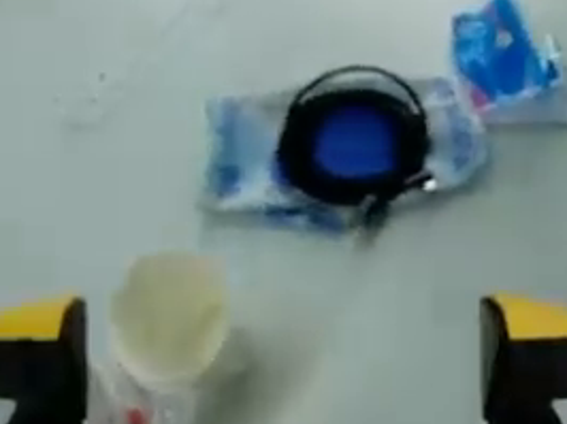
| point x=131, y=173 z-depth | 381 mm |
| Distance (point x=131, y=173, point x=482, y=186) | 288 mm |
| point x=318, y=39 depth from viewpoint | 422 mm |
